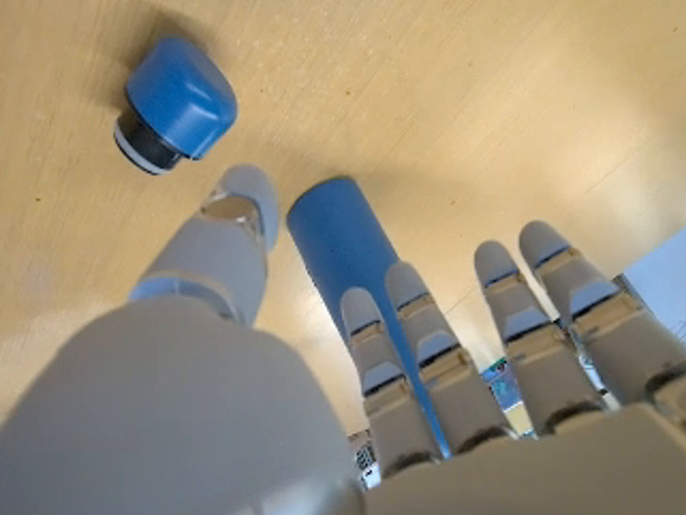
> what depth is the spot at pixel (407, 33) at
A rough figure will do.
I'd say 0.29 metres.
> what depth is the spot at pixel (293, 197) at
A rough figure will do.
I'd say 0.37 metres.
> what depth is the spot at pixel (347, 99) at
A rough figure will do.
I'd say 0.31 metres.
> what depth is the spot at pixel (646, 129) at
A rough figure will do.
I'd say 0.59 metres.
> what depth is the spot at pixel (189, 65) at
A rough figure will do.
I'd say 0.22 metres.
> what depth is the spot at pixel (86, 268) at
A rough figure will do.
I'd say 0.33 metres.
